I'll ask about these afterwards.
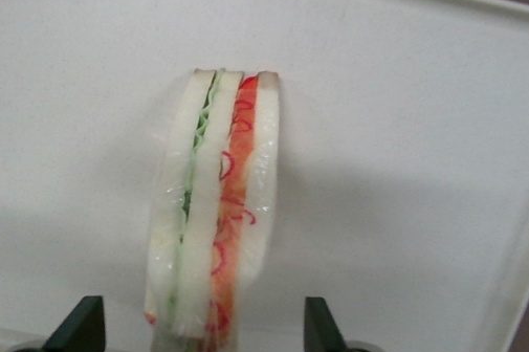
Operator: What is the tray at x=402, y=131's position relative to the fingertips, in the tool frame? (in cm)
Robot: right 10.3 cm / up 6.7 cm / forward 6.9 cm
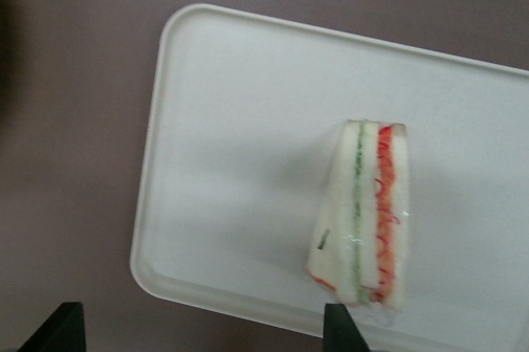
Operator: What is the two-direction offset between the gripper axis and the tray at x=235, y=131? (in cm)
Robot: right 1.1 cm / up 6.1 cm
